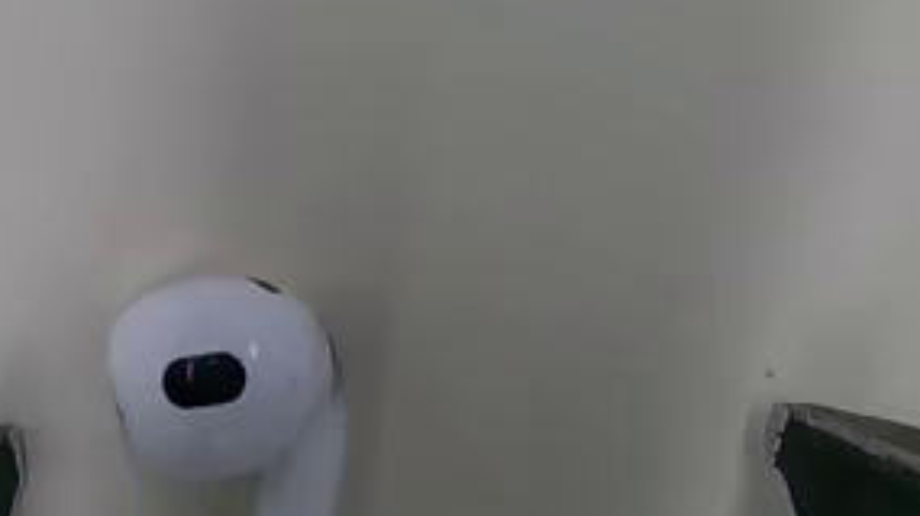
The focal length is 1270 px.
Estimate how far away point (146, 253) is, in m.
0.101
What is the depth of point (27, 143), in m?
0.098
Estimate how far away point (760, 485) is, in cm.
10.8
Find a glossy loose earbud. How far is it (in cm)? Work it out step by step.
Location: (221, 388)
Opposite edges: (160, 471), (348, 424)
Apparent span = sqrt((348 - 160)**2 + (471 - 424)**2) = 194 px
Real span ~ 1.6 cm
Distance from the camera = focal length * real span / apparent span = 1270 * 1.6 / 194 = 10.5 cm
